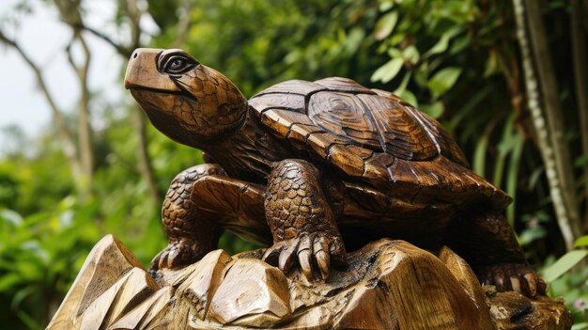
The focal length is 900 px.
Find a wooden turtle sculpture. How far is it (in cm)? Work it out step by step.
Pixel: (317, 173)
Edge pixels: (125, 86), (542, 280)
Span in the image = √((542 - 125)² + (280 - 86)²) = 460 px
Actual span ≈ 58.0 cm
Depth = focal length × actual span / span in the image = 900 × 58.0 / 460 = 113.5 cm
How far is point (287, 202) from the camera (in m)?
1.07
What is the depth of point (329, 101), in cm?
116.9
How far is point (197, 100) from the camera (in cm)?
109.3
